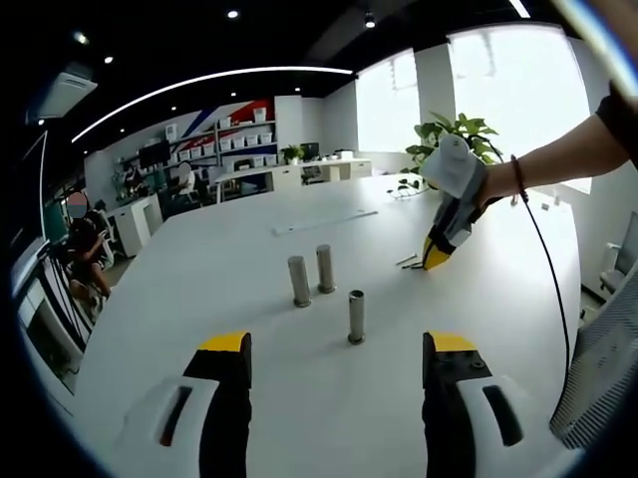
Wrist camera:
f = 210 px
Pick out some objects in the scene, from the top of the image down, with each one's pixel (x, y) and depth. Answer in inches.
1. white storage bin: [259, 115], 173.9 in
2. green potted plant: [474, 130], 23.2 in
3. white storage bin: [251, 139], 177.9 in
4. white storage bin: [239, 141], 172.6 in
5. black monitor: [311, 150], 144.2 in
6. white storage bin: [195, 152], 157.1 in
7. green potted plant: [291, 154], 127.3 in
8. white storage bin: [270, 159], 191.3 in
9. metal cylinder: [296, 264], 9.4 in
10. metal cylinder: [327, 285], 11.1 in
11. metal cylinder: [356, 298], 7.0 in

